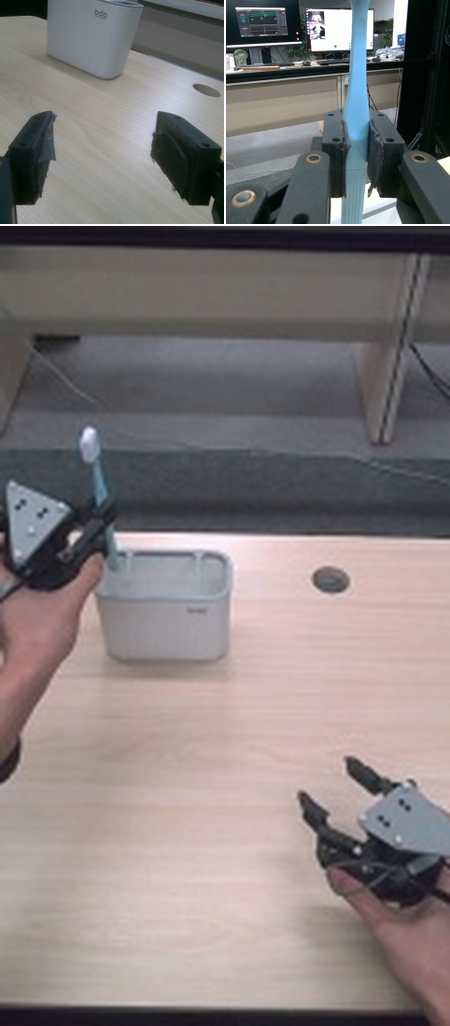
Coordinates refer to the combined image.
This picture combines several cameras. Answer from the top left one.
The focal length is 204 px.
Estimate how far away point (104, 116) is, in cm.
24.7
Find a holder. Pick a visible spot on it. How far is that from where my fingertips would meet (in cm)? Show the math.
Where the fingertips would meet: at (101, 123), depth ~ 11.2 cm
Holder: at (93, 35), depth ~ 30.0 cm
Ahead = object depth - fingertip depth = 30.0 - 11.2 = 18.8 cm
Right of the fingertips ~ 0.3 cm
Down from the fingertips ~ -12.0 cm
Distance = sqrt(ahead**2 + right**2 + down**2) = sqrt(18.8**2 + 0.3**2 + (-12.0)**2) = 22.3 cm
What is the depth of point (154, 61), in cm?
45.2
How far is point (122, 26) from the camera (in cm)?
28.2
